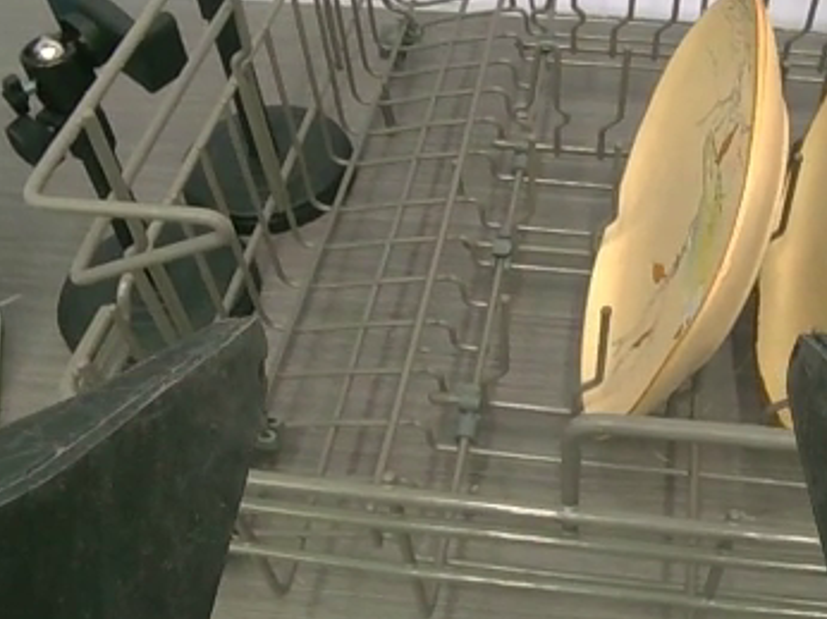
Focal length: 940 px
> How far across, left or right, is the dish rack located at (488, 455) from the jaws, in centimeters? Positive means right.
-2.3
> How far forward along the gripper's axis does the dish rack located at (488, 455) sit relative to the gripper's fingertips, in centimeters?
13.7
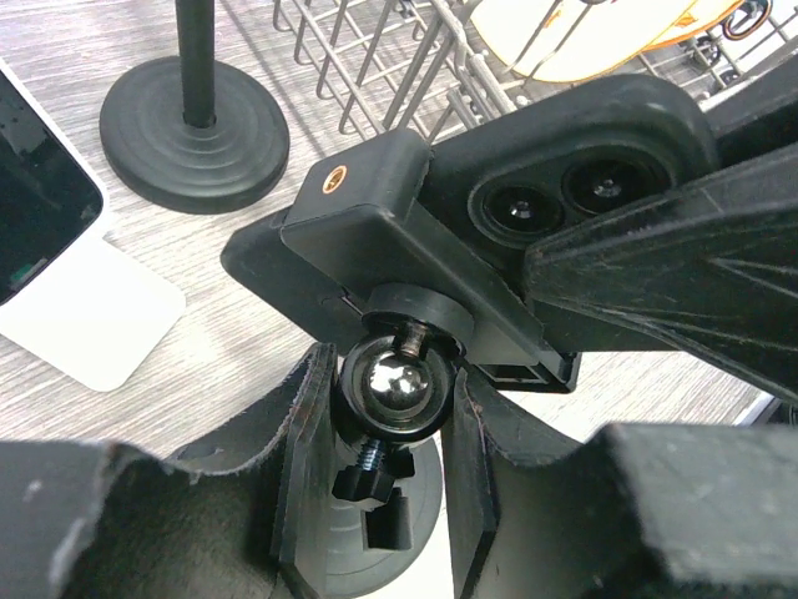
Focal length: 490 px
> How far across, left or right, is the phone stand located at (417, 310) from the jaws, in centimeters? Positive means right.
+0.7
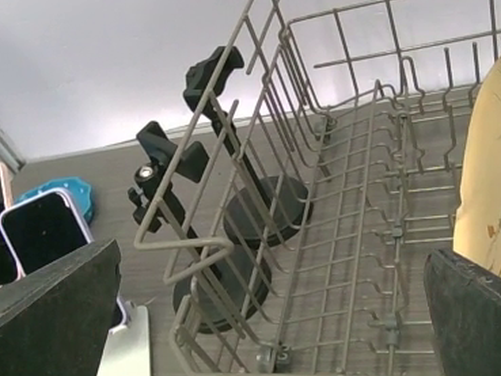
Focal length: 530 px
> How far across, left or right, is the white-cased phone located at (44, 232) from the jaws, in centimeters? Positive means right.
-22.1
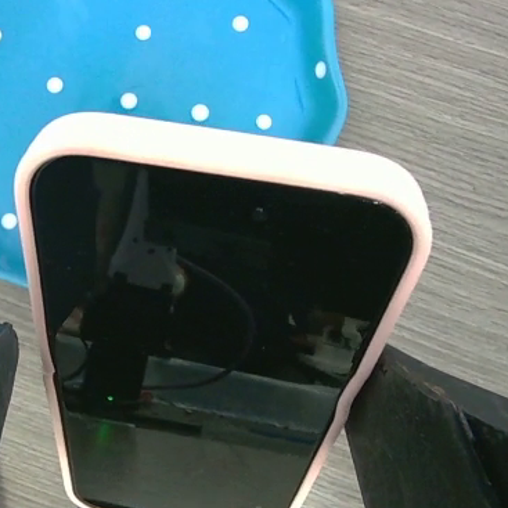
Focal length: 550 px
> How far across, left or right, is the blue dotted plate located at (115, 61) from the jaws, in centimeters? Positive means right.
-2.7
